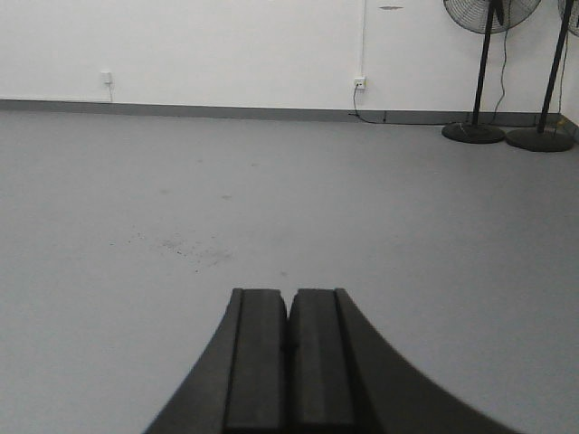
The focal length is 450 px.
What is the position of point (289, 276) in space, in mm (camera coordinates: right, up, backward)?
(0, -282, -1660)

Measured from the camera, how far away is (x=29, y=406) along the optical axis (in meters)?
1.180

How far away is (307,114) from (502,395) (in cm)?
258.0

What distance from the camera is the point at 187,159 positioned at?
9.104ft

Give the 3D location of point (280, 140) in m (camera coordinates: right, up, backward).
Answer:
(-0.062, 0.408, -3.053)

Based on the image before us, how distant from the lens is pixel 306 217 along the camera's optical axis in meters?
2.069

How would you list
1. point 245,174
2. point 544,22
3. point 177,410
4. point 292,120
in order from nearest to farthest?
point 177,410 < point 245,174 < point 544,22 < point 292,120

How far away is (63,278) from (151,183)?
0.876 metres

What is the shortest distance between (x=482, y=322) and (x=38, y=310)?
145.8 centimetres

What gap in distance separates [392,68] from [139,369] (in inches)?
103.31

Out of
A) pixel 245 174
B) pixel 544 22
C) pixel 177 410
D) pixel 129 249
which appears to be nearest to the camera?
pixel 177 410

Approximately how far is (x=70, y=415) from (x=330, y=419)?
1304 mm

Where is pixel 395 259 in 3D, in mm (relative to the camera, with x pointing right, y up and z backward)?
(414, -229, -1745)

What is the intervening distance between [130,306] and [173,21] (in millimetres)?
2496

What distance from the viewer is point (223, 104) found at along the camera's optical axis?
3.540 m

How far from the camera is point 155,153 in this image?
289.1 cm

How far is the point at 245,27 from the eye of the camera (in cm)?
326.4

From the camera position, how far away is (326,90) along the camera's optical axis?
10.947ft

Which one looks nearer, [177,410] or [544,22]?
[177,410]

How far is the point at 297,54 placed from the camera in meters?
3.271

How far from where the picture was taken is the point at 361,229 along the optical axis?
1956 mm

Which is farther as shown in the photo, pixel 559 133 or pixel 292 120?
pixel 292 120
